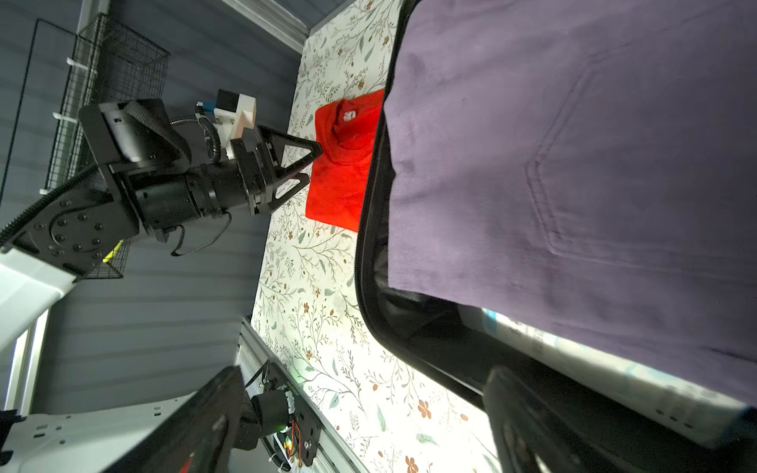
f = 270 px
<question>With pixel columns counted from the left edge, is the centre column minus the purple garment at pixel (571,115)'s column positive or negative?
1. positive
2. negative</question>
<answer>2.</answer>
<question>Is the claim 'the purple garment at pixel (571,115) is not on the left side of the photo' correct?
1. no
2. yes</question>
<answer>2.</answer>
